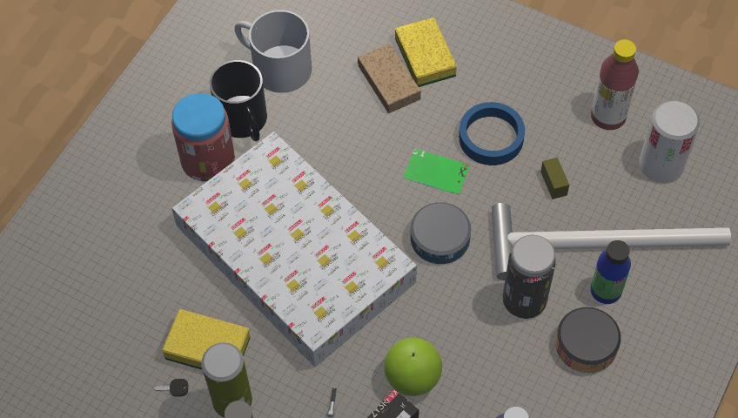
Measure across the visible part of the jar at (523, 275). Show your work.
Physical size ≈ 5.9 cm
Edges: (506, 272), (551, 281)
Size in pixels = √((551 - 506)² + (281 - 272)²) = 46 px
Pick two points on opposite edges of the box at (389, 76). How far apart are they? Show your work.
Physical size ≈ 6.0 cm
Edges: (372, 88), (404, 68)
Size in pixels = √((404 - 372)² + (88 - 68)²) = 38 px
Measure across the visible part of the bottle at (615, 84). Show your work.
Physical size ≈ 5.3 cm
Edges: (597, 80), (634, 89)
Size in pixels = √((634 - 597)² + (89 - 80)²) = 38 px
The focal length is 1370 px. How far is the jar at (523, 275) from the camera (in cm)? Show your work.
Distance = focal length × physical size / size in pixels = 1370 × 5.9 / 46 = 175.7 cm
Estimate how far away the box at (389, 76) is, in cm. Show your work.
Distance = focal length × physical size / size in pixels = 1370 × 6.0 / 38 = 216.3 cm
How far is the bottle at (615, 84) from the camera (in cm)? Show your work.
Distance = focal length × physical size / size in pixels = 1370 × 5.3 / 38 = 191.1 cm
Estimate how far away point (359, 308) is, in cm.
183.5
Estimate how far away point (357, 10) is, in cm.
215.5
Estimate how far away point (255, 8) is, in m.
2.16
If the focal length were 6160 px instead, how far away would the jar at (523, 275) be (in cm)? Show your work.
Distance = focal length × physical size / size in pixels = 6160 × 5.9 / 46 = 790.1 cm
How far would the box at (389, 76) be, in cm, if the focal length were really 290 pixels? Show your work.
Distance = focal length × physical size / size in pixels = 290 × 6.0 / 38 = 45.8 cm
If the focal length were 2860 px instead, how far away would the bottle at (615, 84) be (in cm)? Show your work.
Distance = focal length × physical size / size in pixels = 2860 × 5.3 / 38 = 398.9 cm
